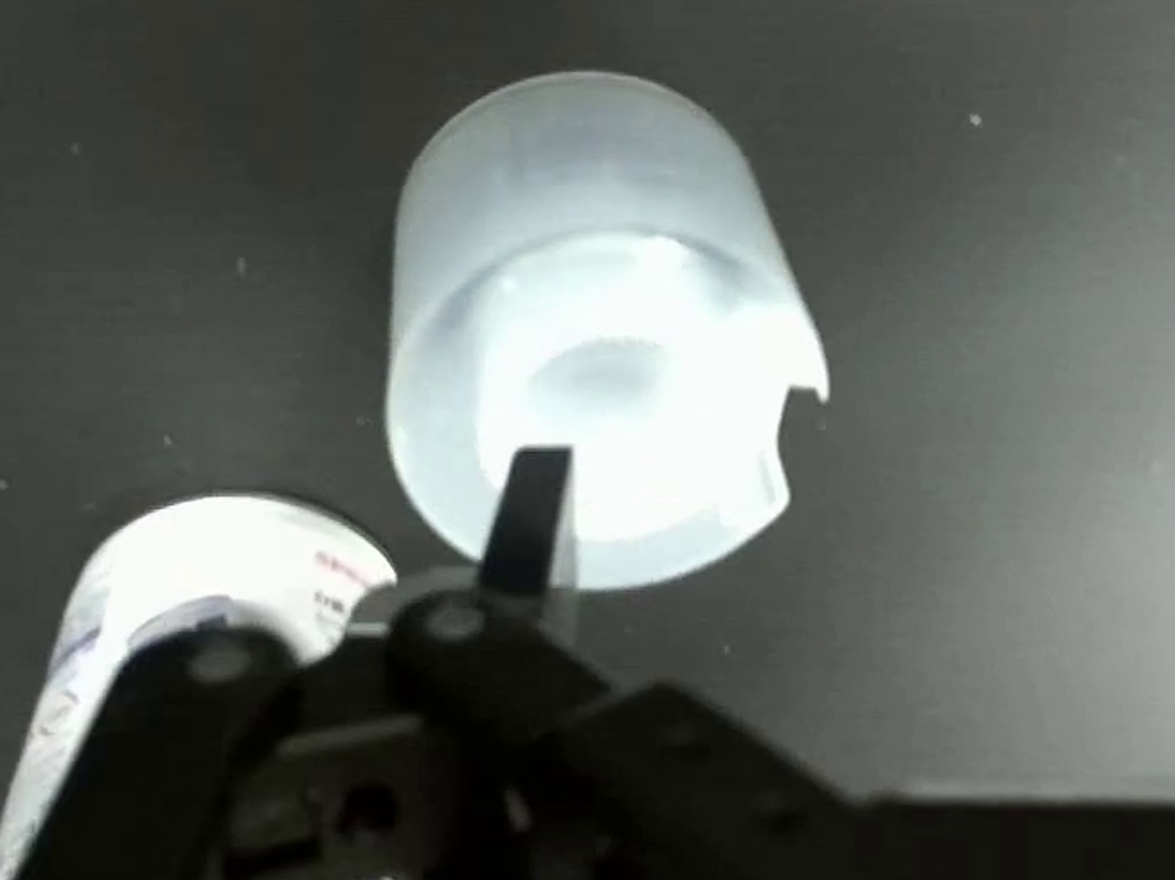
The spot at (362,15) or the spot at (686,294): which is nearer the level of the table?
the spot at (362,15)
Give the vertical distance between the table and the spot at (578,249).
roughly 0.046 m
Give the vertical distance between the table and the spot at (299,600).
roughly 0.024 m
